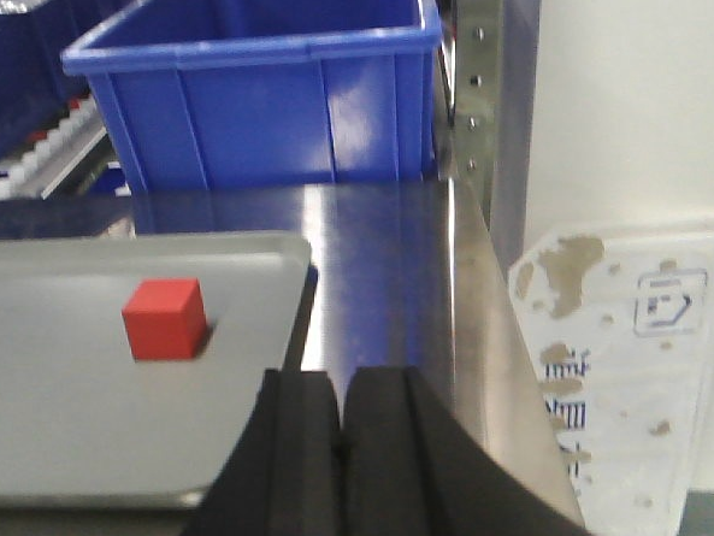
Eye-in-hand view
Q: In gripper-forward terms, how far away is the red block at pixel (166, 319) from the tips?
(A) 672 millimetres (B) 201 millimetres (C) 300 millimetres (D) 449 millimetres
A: B
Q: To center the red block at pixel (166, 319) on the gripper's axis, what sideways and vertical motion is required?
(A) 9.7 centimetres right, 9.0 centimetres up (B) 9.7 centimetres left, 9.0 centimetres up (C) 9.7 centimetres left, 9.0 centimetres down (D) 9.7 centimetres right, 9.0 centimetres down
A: C
